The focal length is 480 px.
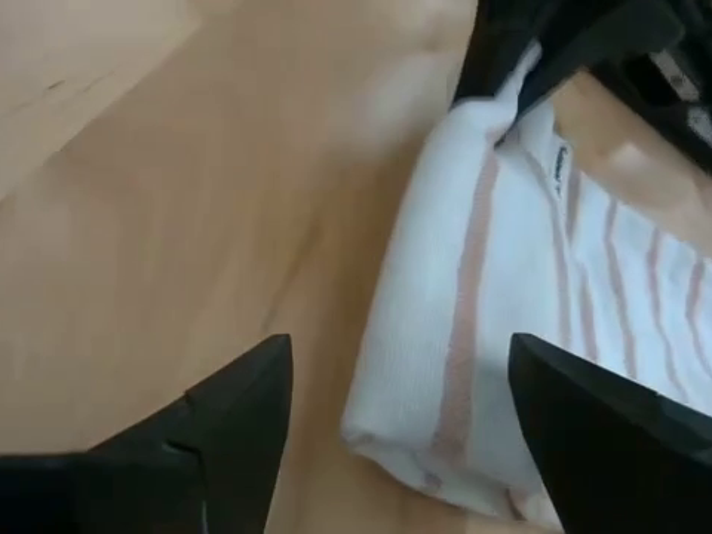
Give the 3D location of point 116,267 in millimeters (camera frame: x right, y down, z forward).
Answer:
(-58, 0, 114)

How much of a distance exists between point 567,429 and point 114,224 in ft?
0.361

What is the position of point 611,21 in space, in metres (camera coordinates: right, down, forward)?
(0.099, -0.095, 0.185)

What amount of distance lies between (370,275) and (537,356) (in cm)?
7.7

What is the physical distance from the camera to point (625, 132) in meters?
0.386

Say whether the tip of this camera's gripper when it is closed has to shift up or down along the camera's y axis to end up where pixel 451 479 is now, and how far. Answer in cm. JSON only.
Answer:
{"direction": "down", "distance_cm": 3.5}

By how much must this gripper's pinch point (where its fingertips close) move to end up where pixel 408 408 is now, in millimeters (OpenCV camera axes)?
(2, 14, 2)

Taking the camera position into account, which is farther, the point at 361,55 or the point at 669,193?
the point at 669,193

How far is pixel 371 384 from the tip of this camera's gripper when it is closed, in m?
0.011

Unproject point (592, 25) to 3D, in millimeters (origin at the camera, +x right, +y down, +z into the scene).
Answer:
(91, -93, 185)

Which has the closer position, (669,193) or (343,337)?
(343,337)

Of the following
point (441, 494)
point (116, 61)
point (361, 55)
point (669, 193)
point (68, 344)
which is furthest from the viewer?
point (669, 193)

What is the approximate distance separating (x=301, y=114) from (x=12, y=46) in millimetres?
91

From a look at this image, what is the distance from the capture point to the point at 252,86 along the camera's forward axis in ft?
0.578

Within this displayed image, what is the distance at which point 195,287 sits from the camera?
0.404ft

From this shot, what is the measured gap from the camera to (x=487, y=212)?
155 mm

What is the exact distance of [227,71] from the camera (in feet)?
0.567

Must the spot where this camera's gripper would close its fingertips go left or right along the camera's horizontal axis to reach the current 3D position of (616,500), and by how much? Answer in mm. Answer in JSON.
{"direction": "right", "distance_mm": 26}

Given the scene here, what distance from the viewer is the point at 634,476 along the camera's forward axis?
62mm

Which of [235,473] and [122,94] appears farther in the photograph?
[122,94]

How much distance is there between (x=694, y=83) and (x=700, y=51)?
0.044 ft

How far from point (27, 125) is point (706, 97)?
25.9 cm

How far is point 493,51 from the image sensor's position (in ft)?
0.591

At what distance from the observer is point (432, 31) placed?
0.289 m

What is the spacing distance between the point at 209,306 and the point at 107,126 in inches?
2.35

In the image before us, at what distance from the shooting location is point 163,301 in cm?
11.7

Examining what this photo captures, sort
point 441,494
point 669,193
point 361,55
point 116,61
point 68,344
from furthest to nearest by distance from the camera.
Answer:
point 669,193
point 361,55
point 116,61
point 441,494
point 68,344
